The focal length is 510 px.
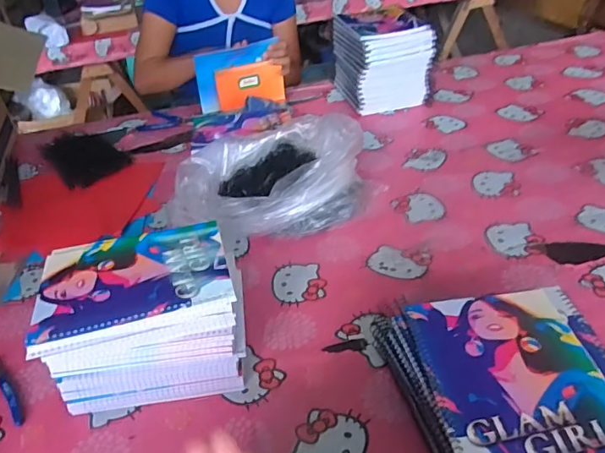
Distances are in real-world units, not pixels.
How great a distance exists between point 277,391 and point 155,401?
0.139 m

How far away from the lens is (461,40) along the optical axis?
2.707 meters

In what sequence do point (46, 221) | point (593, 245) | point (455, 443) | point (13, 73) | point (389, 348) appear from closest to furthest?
point (455, 443), point (389, 348), point (593, 245), point (46, 221), point (13, 73)

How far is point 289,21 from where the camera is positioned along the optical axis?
1473 millimetres

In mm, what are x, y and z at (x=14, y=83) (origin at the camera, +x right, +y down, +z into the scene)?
(-638, -319, 1100)

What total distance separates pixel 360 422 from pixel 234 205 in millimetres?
374

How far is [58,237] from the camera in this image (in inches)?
34.94

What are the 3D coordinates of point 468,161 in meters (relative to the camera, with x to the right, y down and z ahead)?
(0.305, -0.121, 0.973)

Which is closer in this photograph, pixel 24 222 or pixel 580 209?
pixel 580 209

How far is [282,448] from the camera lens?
51.7 centimetres

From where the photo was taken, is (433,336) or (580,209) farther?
(580,209)

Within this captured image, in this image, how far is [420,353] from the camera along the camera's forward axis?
505 mm

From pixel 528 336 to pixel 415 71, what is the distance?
772mm

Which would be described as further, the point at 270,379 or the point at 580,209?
the point at 580,209

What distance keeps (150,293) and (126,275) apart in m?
0.047

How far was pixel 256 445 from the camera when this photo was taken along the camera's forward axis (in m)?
0.519

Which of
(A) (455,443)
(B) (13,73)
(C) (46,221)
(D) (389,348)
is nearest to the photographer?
(A) (455,443)

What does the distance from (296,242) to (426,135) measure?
0.430 meters

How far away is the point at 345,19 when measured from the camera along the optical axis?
120.5 cm

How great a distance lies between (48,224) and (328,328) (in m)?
0.580

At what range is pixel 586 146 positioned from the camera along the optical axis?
0.980 meters

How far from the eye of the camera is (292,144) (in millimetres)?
916

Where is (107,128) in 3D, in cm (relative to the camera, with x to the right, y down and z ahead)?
(-47.9, -24.0, 123.0)
